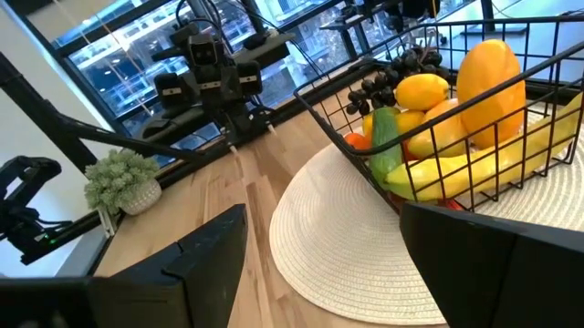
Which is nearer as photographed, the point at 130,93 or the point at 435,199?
the point at 435,199

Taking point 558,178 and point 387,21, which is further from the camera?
point 387,21

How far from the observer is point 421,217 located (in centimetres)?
9.2

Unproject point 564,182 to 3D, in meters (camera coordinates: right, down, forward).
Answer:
(0.243, 0.016, 0.266)

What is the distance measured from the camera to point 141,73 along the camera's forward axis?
332.0 centimetres

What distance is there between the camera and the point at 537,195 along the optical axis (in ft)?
0.876

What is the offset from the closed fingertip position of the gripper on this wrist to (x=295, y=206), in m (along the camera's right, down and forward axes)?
(-0.012, 0.041, 0.314)

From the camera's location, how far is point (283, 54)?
3.643 ft

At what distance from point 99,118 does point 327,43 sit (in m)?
2.671

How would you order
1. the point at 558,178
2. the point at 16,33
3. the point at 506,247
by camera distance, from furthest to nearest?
1. the point at 16,33
2. the point at 558,178
3. the point at 506,247

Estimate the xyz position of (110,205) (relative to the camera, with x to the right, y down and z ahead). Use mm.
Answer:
(-401, 87, 633)

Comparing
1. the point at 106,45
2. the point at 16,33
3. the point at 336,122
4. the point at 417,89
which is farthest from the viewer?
the point at 106,45

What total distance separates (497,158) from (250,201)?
0.352 metres

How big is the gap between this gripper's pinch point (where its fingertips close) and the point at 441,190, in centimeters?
20.6

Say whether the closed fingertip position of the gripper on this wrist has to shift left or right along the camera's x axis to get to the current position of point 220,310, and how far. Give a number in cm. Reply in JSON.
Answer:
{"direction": "left", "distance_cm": 3.1}

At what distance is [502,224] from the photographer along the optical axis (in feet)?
0.228

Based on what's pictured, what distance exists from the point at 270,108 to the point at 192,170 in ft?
0.843

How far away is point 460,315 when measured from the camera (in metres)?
0.074

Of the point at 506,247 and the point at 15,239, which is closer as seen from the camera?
the point at 506,247

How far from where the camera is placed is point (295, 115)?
0.760 metres

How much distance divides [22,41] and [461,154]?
384.2cm

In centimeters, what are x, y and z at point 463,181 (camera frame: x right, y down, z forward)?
(15.5, 1.6, 27.4)

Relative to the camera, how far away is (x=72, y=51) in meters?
3.071

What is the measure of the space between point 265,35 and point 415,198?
1082 mm

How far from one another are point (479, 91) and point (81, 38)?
3.897 m

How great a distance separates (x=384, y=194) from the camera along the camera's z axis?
1.041 ft

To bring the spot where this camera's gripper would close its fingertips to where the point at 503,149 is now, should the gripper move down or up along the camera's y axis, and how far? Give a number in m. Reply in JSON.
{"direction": "up", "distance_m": 0.033}
